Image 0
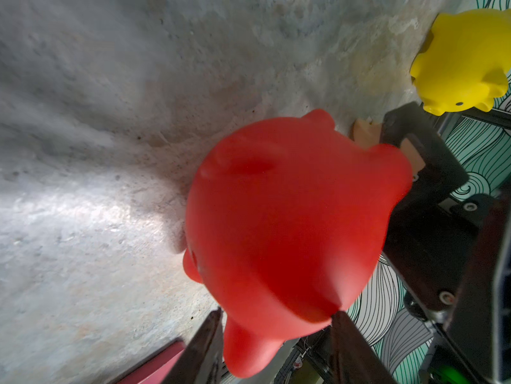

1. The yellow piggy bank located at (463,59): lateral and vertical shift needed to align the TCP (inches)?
9.2 inches to the right, 4.3 inches up.
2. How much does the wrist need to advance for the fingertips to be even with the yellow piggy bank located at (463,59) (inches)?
Approx. 9.6 inches.
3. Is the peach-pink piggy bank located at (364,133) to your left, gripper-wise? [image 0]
Nope.
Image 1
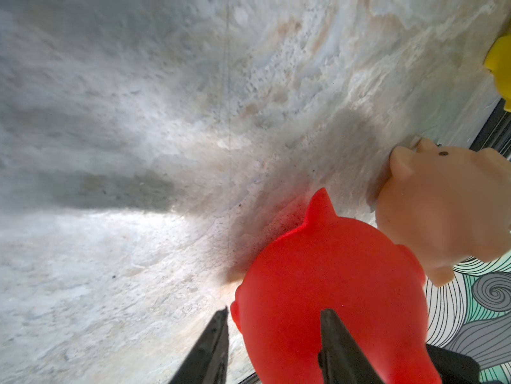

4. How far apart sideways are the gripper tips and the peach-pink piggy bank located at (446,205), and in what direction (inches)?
5.7 inches to the right.
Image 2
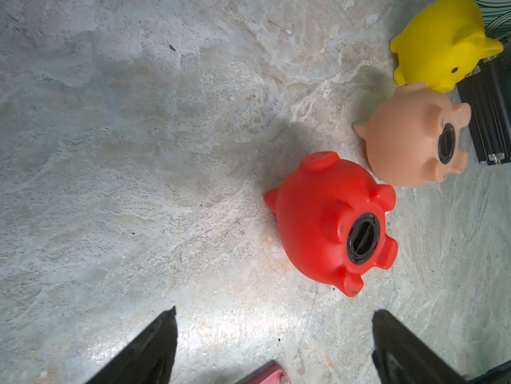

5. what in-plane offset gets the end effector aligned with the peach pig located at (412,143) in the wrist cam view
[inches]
6.1 inches to the right, 1.1 inches up.
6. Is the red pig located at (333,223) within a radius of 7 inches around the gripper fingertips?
Yep.
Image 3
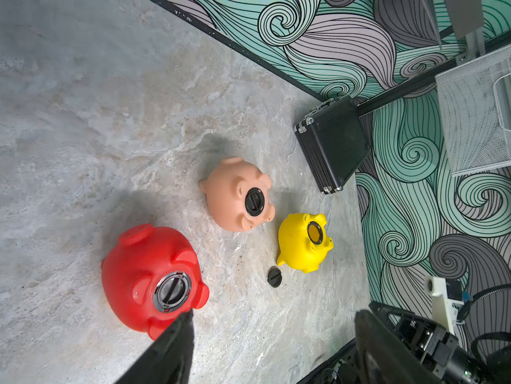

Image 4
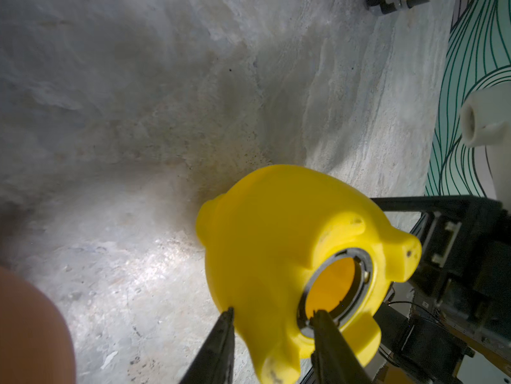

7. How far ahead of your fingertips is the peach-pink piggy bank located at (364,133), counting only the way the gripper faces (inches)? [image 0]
Approx. 7.6 inches.
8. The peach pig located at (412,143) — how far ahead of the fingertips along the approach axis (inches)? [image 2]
Approx. 6.9 inches.
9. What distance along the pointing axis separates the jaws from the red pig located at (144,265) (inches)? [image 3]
Approx. 4.4 inches.
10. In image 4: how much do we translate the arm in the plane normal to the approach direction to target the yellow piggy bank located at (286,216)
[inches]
0.2 inches to the right, 1.5 inches up.
